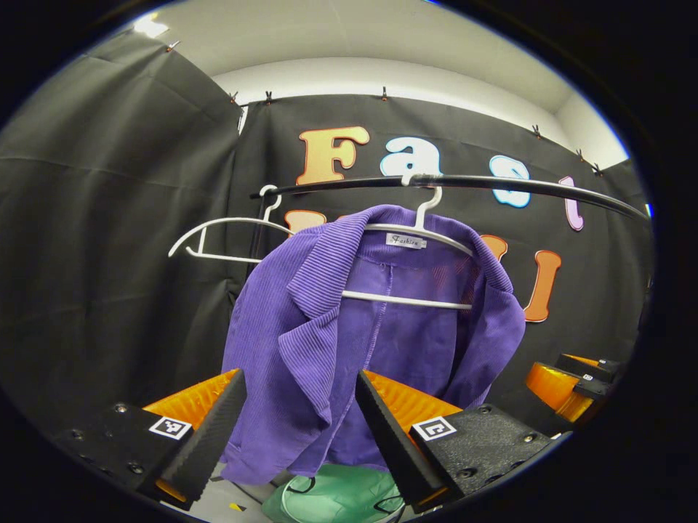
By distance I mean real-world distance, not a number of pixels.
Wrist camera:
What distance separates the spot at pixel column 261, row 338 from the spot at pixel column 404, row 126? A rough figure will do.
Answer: 92 centimeters or so.
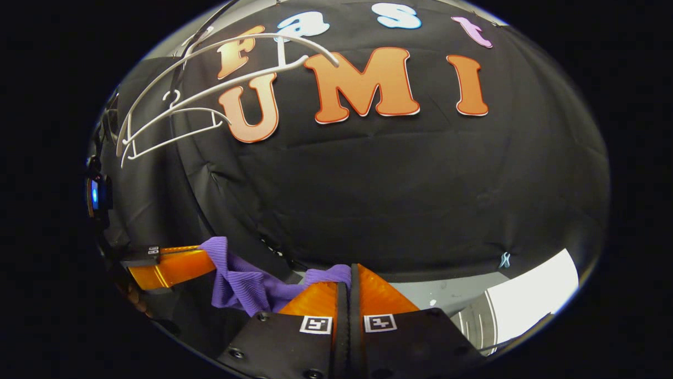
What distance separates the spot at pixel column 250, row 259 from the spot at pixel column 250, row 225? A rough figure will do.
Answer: 17 centimeters or so.
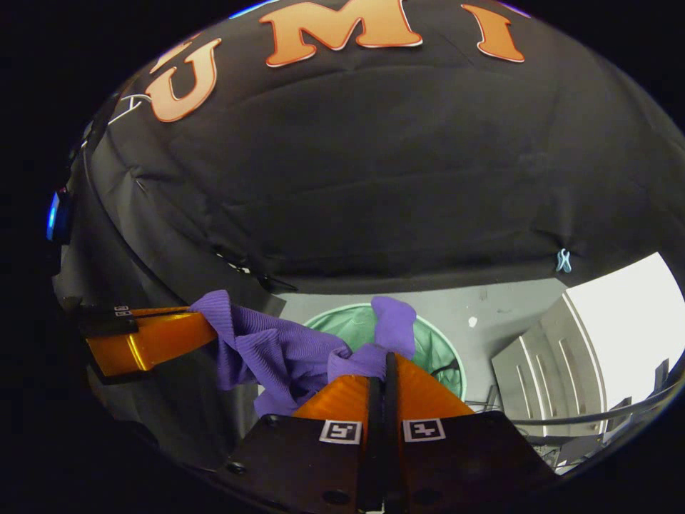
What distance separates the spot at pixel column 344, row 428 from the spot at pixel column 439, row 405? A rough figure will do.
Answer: 4 centimeters or so.
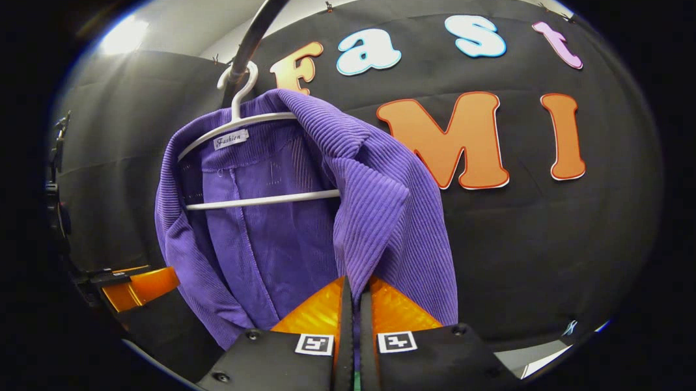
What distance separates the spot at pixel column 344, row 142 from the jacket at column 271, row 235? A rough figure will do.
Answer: 15 centimeters or so.
